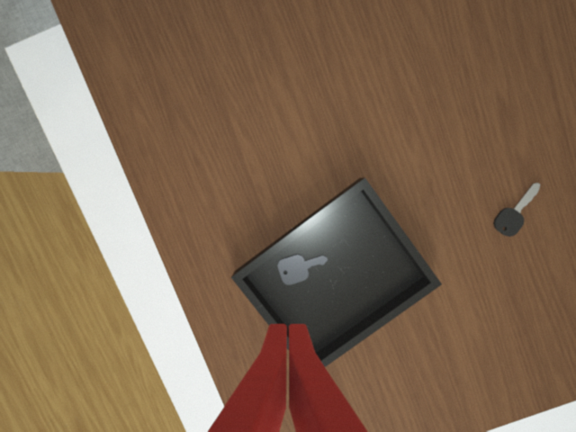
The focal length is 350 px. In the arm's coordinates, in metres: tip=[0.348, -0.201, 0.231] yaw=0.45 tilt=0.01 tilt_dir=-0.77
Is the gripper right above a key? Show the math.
Key: pixel (297, 267)
Spot straight below the gripper: (287, 255)
Offset right in the image: about 0.010 m
Offset up in the image: about -0.011 m
Image right, in the arm's axes = (cos(yaw), sin(yaw)) = (cos(0.45), sin(0.45)) = (0.900, 0.435)
Image up, in the arm's axes = (-sin(yaw), cos(yaw)) = (-0.435, 0.900)
Move = offset right * image right + offset up * image up = 0.010 * (0.900, 0.435) + (-0.011) * (-0.435, 0.900) = (0.014, -0.006) m
Target = tip + move = (0.348, -0.201) + (0.014, -0.006) = (0.362, -0.207) m
Distance to move = sqrt(0.014^2 + (-0.006)^2) = 0.015 m
Lined up (within 0.02 m)? 0.015 < 0.02, so yes
